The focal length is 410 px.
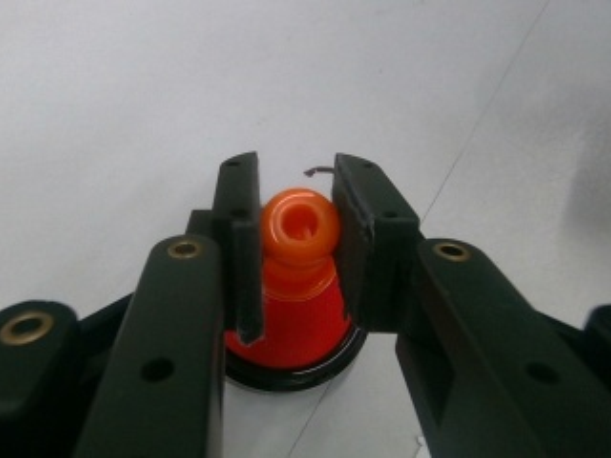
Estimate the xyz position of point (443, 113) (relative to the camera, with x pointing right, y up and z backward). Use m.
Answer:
(0.074, 0.062, -0.230)

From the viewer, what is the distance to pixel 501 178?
215 mm

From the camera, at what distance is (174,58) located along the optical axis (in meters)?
0.201

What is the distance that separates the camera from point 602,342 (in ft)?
0.214

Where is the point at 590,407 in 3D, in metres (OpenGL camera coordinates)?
(0.032, -0.020, -0.050)

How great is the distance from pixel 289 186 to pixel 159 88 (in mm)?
78

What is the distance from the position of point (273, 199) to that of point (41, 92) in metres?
0.137

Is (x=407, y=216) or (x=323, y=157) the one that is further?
(x=323, y=157)

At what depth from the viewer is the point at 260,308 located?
0.084 meters

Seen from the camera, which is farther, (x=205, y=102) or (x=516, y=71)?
(x=516, y=71)

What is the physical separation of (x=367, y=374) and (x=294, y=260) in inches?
2.67

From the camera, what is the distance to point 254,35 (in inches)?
8.84

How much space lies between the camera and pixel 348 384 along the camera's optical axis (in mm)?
144

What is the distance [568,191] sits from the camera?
0.730ft

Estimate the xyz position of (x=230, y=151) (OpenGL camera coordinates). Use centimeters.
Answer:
(-3.4, 3.4, -18.0)

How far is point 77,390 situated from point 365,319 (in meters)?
0.056

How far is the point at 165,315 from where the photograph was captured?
59mm

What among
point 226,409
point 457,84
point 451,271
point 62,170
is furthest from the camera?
point 457,84

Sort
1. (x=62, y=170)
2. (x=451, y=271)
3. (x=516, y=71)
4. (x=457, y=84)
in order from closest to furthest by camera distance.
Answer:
(x=451, y=271), (x=62, y=170), (x=457, y=84), (x=516, y=71)

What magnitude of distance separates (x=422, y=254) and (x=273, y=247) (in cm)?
3.7

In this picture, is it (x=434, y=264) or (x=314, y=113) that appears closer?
(x=434, y=264)

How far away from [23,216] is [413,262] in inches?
5.43

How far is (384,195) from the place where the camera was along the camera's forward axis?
91 mm
